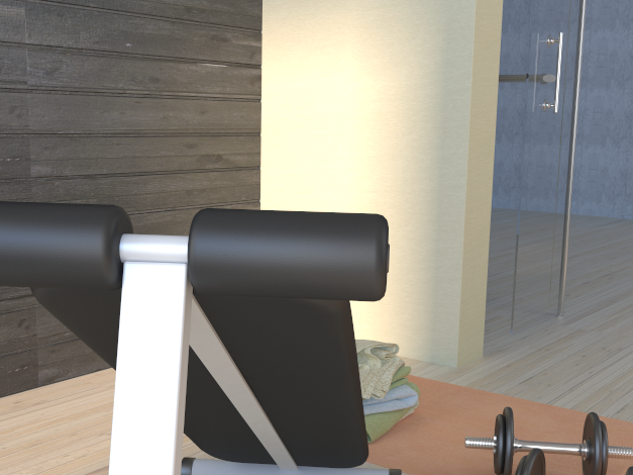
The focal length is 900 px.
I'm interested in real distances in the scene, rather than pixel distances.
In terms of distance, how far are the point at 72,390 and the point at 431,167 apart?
1.36m

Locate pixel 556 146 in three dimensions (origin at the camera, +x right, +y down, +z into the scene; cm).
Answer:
(97, -37, 361)

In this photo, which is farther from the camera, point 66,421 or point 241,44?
point 241,44

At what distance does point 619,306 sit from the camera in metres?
4.10

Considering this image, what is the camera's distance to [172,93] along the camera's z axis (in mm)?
3055

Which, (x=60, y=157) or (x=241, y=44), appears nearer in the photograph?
(x=60, y=157)

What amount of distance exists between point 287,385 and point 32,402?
155 centimetres

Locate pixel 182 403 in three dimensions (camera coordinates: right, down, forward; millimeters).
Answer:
(-127, 157, 840)

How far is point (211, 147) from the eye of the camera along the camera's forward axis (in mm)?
3233

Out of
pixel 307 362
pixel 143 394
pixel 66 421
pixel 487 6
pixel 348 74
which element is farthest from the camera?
pixel 348 74

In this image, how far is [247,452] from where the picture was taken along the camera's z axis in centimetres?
181

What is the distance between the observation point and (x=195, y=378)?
1.26 meters

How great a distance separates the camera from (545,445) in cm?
203

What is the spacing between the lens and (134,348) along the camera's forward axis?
84cm

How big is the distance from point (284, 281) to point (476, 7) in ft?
7.43

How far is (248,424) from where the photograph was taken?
1.52m

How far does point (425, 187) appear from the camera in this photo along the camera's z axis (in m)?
3.04

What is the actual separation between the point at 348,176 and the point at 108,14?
98 cm

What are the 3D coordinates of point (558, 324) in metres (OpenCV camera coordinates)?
(1.01, 0.36, 3.71)

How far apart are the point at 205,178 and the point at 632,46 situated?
18.5 ft

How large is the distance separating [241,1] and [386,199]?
897mm

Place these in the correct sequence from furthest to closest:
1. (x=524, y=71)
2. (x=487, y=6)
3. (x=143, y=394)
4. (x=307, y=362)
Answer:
(x=524, y=71) > (x=487, y=6) > (x=307, y=362) > (x=143, y=394)

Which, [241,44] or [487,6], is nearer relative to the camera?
[487,6]
